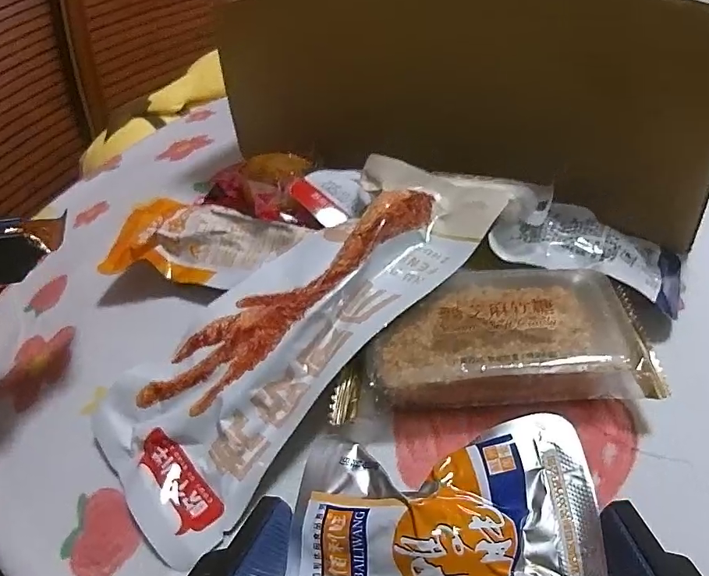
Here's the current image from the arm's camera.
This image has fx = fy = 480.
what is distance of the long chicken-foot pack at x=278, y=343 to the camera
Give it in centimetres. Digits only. 15.1
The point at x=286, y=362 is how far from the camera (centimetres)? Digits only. 14.9
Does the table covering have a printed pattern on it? Yes, it's white with a printed red and pink pattern.
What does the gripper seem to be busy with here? Picking up a packaged snack
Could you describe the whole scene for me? Several wrapped snacks lie on a table with a white cloth printed with pink and red shapes, including a long pack showing a chicken foot and a clear-wrapped block of something crumbly and golden. A brown box stands behind them, and there are reddish-brown slats in the background. At the bottom, dark gripper fingers are on either side of a silver, orange and blue packet.
